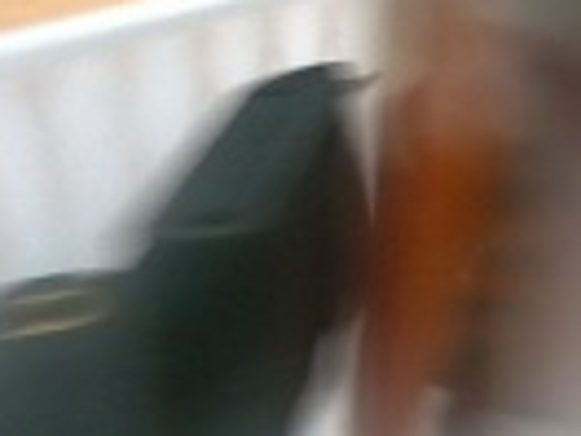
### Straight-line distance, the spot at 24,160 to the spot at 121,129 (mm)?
18 millimeters

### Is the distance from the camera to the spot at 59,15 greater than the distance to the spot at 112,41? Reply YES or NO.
YES

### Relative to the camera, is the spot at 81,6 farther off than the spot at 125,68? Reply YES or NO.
YES

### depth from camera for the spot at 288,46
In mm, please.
208 millimeters

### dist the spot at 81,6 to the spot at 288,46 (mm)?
193 millimeters

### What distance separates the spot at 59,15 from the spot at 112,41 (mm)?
198 millimeters

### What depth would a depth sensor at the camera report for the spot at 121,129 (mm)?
199 millimeters

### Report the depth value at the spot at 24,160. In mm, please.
191 millimeters

